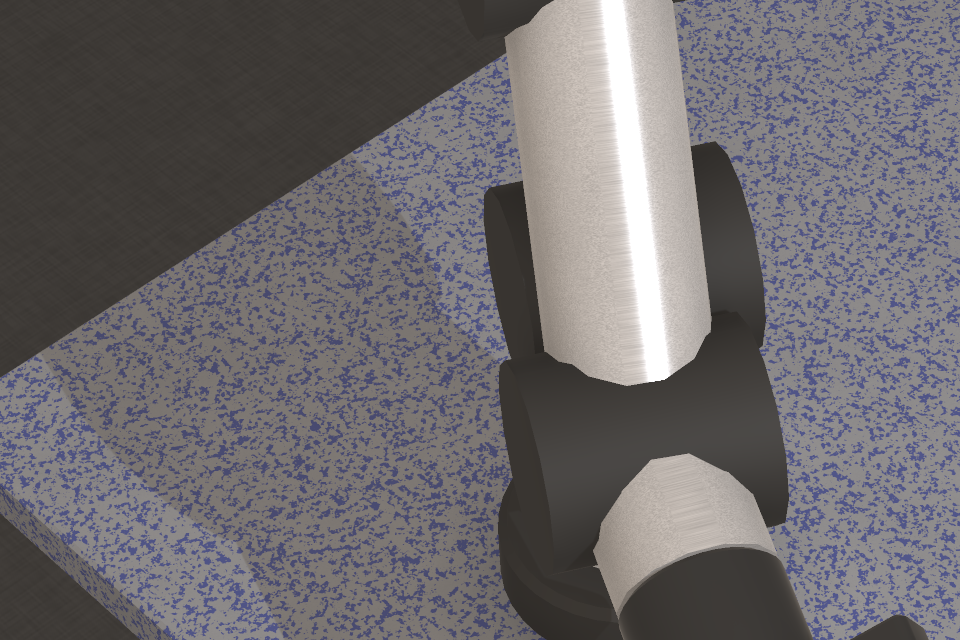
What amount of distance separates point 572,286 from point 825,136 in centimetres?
42.1

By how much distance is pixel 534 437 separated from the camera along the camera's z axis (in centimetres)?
143.4

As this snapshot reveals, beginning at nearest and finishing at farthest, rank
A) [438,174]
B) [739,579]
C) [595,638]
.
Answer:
[739,579] → [595,638] → [438,174]

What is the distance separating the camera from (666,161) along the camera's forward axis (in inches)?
56.80

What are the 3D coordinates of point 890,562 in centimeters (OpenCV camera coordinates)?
(18.1, 10.7, 164.7)

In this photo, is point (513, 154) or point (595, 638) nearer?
point (595, 638)

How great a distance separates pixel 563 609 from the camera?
1597 millimetres

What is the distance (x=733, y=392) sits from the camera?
1444mm

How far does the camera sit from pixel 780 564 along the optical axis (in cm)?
143.3

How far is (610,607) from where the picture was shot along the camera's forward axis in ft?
5.222

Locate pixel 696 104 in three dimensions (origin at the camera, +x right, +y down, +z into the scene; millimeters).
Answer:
(108, -107, 1858)

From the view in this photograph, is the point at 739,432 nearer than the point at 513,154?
Yes

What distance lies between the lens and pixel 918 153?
71.92 inches

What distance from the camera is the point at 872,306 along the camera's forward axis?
1.756m

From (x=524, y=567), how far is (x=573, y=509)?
17.8cm

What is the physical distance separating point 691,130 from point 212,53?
1345 mm

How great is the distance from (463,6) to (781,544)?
1.052ft

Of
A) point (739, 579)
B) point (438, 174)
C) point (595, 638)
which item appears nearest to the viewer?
point (739, 579)

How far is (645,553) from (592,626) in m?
0.180

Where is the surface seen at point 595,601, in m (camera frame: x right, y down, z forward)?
(0.049, 0.120, 1.594)

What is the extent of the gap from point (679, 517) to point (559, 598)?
7.27 inches

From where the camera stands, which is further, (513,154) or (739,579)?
(513,154)

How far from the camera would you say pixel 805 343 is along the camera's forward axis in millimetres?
1742
